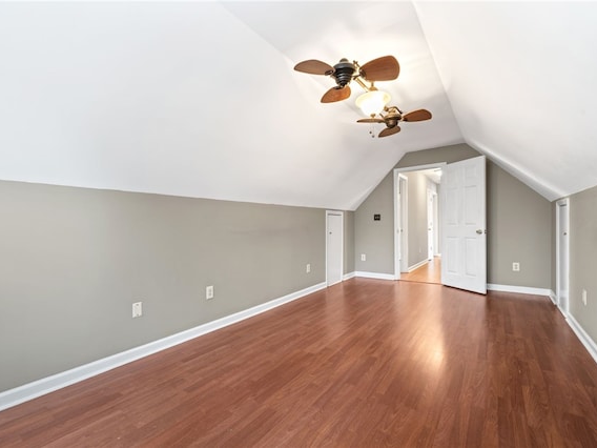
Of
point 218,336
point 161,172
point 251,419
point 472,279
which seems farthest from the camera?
point 472,279

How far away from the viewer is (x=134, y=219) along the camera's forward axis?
2336mm

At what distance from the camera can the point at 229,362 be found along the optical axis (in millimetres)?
2304

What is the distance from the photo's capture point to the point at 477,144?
4035mm

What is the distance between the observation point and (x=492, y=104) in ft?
7.28

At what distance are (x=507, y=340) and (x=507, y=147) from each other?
2.01 meters

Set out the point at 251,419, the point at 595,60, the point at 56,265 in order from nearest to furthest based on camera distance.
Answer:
the point at 595,60 → the point at 251,419 → the point at 56,265

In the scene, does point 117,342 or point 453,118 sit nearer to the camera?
point 117,342

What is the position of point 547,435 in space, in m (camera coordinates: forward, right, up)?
(1.48, 1.33, -1.13)

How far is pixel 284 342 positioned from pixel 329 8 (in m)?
2.66

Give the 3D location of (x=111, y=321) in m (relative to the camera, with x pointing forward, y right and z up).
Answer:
(2.22, -1.48, -0.77)

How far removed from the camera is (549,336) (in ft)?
8.93

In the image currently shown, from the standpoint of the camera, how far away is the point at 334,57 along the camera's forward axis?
7.43ft

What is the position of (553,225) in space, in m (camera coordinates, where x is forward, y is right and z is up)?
(3.87, 3.55, -0.02)

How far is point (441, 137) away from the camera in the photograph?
4349 millimetres

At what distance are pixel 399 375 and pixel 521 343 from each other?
1.41m

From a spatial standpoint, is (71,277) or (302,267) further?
(302,267)

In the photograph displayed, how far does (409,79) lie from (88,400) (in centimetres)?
356

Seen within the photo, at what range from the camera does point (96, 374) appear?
2.10m

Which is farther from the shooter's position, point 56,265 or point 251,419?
point 56,265

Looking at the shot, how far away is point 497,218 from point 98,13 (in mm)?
5271

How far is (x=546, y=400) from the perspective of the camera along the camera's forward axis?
1.77 metres

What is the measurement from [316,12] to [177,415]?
2.62 m
